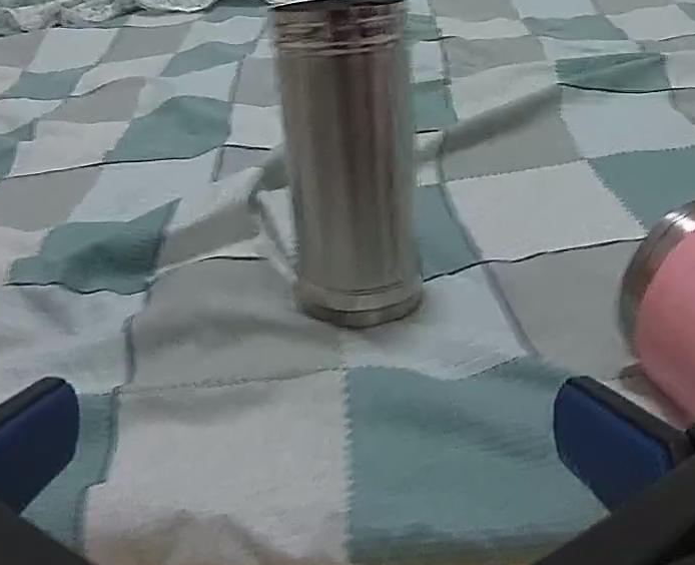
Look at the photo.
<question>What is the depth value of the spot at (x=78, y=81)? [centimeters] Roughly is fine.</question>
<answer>About 78 cm from the camera.</answer>
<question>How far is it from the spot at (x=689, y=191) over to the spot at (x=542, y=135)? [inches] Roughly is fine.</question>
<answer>approx 5 in</answer>
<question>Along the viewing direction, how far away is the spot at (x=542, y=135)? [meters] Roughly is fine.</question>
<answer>The spot at (x=542, y=135) sits about 0.52 m away.</answer>
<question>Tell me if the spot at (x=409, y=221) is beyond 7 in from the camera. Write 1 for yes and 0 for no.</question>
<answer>1</answer>
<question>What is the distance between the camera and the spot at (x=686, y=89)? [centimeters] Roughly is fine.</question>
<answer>Depth: 57 cm.</answer>
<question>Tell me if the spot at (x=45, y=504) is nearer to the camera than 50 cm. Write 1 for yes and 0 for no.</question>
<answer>1</answer>
